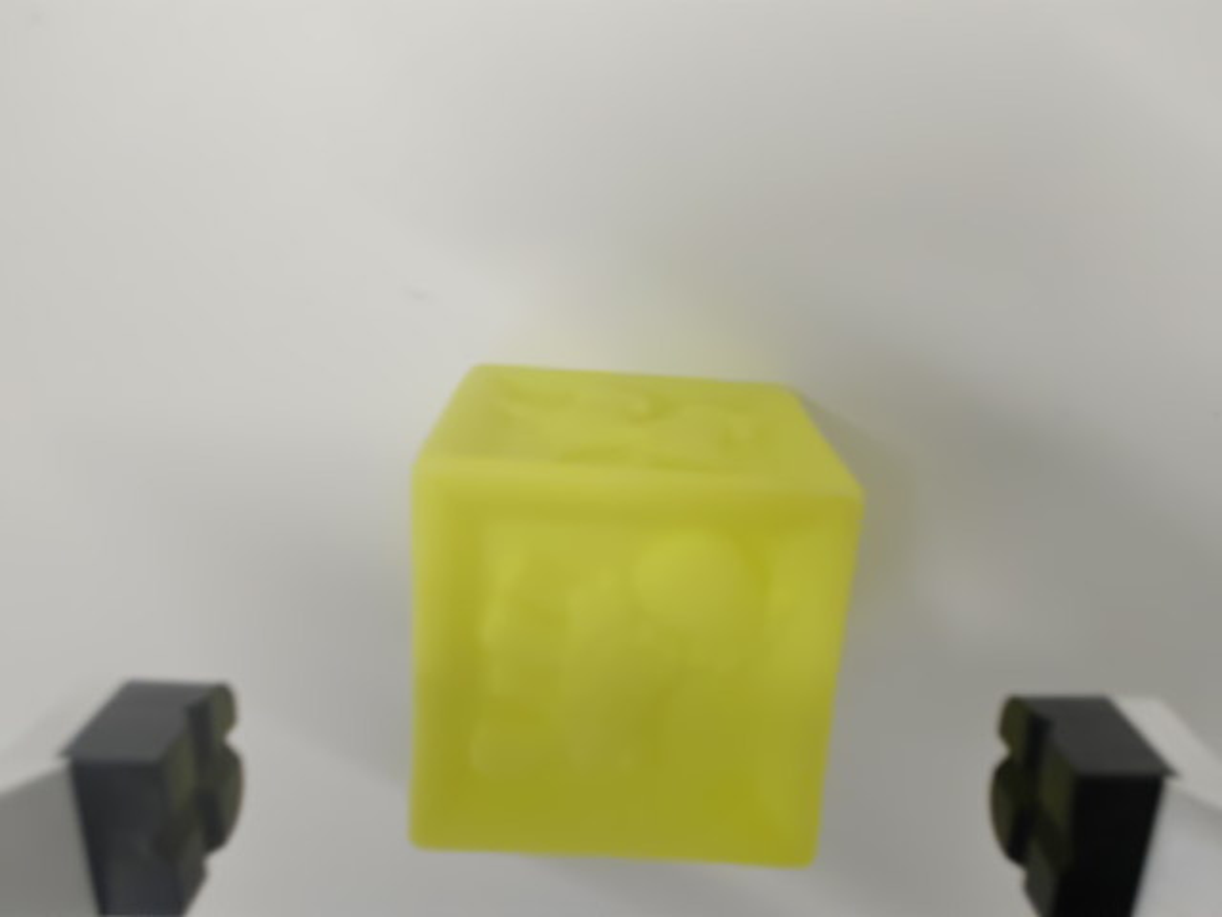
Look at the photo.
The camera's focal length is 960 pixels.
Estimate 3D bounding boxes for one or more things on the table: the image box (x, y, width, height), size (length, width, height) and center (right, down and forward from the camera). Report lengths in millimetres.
- yellow cube block: [411, 367, 450, 498]; [55, 53, 52]; [2, 19, 146] mm

